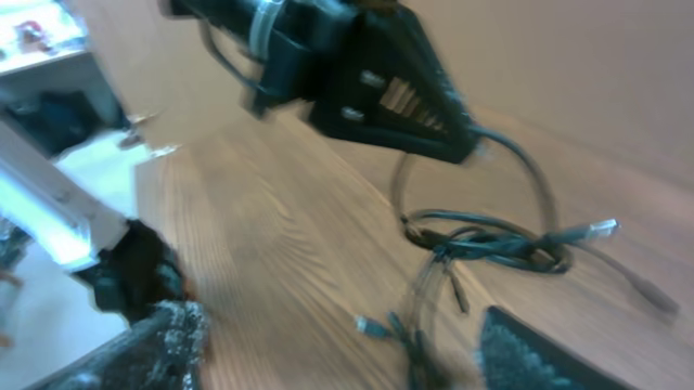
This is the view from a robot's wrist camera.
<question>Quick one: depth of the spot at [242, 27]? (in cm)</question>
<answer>17.7 cm from the camera.</answer>
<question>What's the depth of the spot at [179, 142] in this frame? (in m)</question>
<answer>About 0.935 m from the camera.</answer>
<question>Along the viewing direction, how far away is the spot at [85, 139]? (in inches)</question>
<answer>I'd say 129.1 in.</answer>
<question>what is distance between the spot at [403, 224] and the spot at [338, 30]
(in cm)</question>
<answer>46.1 cm or so.</answer>
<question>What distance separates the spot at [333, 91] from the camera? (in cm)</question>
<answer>It's roughly 17.4 cm from the lens.</answer>
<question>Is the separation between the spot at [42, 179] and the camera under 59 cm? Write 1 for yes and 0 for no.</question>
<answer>1</answer>
